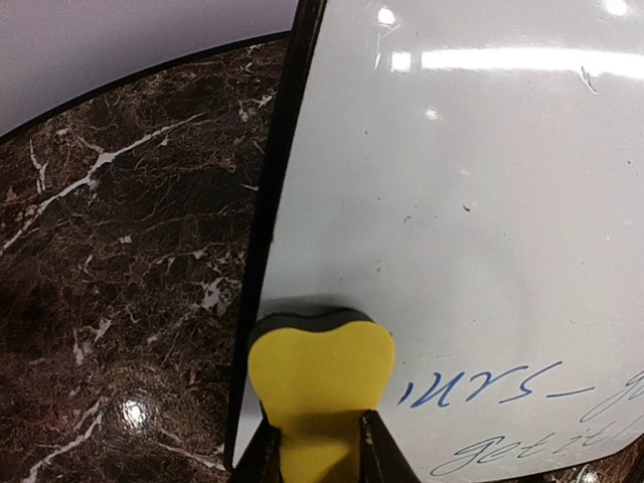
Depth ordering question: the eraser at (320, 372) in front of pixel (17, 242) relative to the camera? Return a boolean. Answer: True
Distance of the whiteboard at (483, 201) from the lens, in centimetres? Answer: That's 8.3 cm.
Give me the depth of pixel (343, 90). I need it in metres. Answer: Depth: 0.071 m.
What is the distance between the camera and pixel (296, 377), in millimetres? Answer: Maybe 81 mm.
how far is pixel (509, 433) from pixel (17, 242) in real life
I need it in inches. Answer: approx 15.4 in
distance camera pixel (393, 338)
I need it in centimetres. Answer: I'd estimate 11.1 cm.
